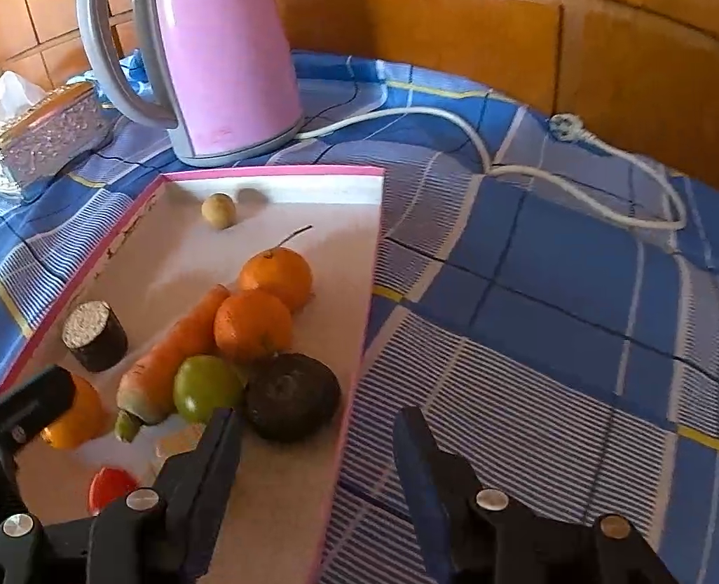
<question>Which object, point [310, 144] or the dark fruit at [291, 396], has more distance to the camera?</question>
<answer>point [310, 144]</answer>
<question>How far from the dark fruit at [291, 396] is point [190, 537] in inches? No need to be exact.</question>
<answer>4</answer>
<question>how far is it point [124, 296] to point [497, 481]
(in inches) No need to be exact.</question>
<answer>10</answer>
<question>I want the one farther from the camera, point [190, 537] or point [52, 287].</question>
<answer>point [52, 287]</answer>
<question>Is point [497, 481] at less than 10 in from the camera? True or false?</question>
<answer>True.</answer>
